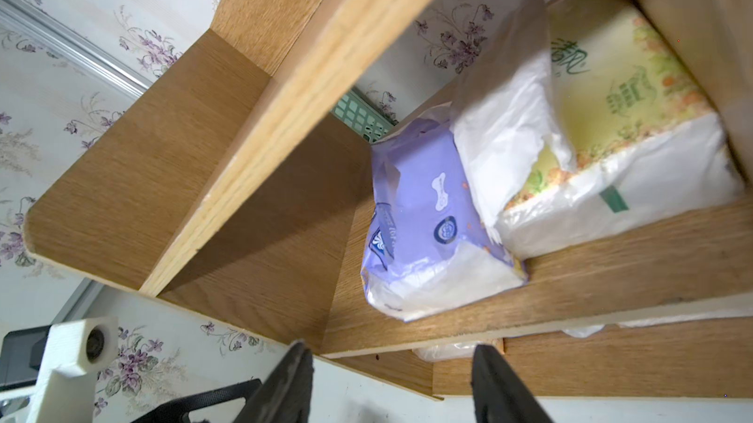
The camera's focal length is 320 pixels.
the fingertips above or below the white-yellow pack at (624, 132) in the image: below
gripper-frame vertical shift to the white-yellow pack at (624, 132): up 5 centimetres
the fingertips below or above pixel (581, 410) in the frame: above
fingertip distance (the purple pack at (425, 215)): 9 centimetres
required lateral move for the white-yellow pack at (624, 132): right
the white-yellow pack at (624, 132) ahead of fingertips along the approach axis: 5 centimetres
